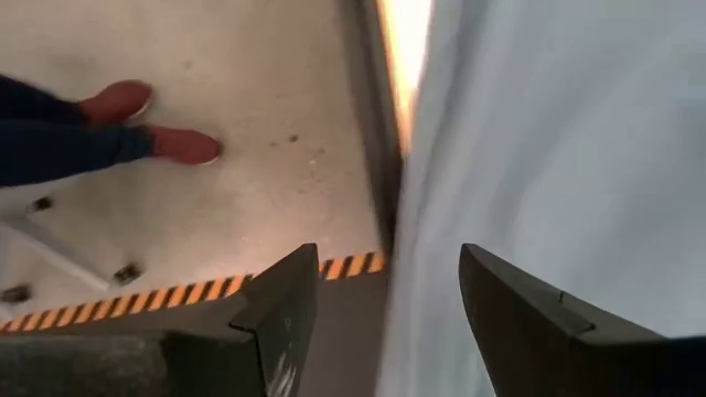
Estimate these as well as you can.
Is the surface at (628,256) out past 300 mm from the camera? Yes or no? no
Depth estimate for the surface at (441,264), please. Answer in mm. ~197 mm
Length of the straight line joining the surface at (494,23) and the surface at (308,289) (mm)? ~161 mm
